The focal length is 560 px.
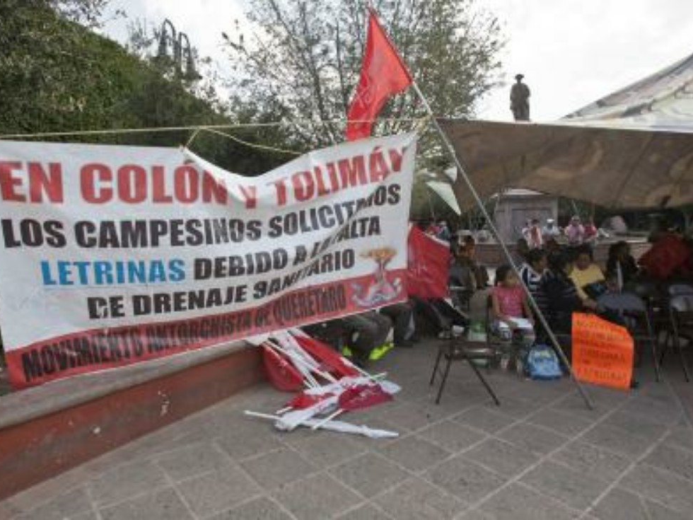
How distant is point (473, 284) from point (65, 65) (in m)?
6.29

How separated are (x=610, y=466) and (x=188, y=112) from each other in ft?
34.4

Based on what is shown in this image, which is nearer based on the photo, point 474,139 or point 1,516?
point 1,516

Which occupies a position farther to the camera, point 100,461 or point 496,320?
point 496,320

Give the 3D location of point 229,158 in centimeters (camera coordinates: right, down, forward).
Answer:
(-267, -232, 1265)

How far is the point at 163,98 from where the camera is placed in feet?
37.6

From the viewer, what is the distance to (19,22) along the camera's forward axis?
564cm

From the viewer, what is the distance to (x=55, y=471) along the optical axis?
11.3ft

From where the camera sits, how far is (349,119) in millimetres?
4357

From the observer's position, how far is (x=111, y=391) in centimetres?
376

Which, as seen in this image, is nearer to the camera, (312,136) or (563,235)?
(312,136)

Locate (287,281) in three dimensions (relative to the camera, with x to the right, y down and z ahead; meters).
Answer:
(-0.43, 0.16, 4.02)

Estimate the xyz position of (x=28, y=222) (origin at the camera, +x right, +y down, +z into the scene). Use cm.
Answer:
(-173, -20, 300)

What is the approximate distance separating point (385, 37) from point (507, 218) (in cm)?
1410

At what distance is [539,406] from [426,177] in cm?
878

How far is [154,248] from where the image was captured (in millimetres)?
3408

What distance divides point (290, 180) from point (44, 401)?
6.97 feet

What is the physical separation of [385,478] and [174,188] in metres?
2.22

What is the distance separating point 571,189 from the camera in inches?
354

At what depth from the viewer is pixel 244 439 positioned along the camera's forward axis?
13.2ft

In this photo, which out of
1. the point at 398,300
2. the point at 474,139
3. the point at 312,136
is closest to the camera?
the point at 398,300

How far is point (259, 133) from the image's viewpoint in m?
12.5

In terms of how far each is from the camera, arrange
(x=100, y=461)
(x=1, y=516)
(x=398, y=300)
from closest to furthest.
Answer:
(x=1, y=516) < (x=100, y=461) < (x=398, y=300)
